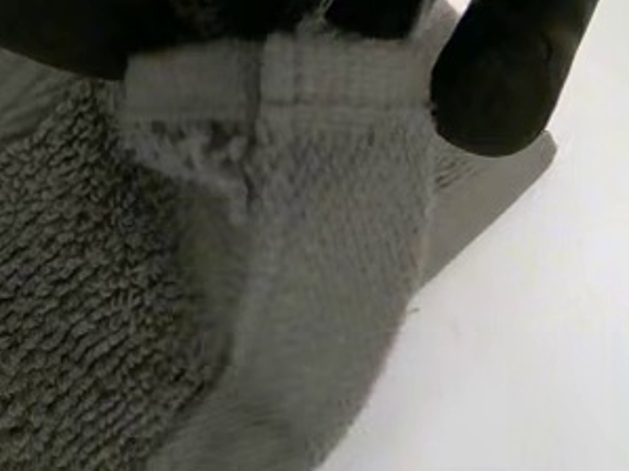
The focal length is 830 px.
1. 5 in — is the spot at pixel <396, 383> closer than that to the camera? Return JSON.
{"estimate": false}
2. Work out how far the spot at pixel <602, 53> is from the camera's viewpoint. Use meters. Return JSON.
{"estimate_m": 0.366}
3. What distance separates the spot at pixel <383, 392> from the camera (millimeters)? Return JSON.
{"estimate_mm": 225}
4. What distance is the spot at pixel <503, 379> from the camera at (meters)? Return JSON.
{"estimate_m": 0.253}
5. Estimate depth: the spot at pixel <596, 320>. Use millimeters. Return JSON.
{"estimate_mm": 290}
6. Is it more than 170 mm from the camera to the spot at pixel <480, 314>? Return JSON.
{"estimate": true}
